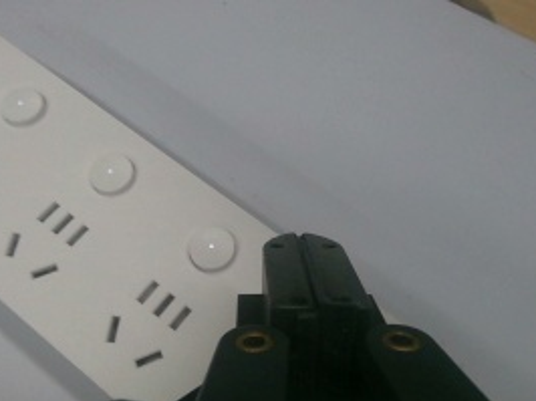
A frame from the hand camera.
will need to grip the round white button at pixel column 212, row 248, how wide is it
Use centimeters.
About 1.4 cm across.
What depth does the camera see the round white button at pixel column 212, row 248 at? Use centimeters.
13.3 cm.
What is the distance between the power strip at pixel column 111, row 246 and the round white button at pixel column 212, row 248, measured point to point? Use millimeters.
Somewhere around 31 mm.
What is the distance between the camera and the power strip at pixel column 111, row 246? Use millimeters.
Its depth is about 133 mm.
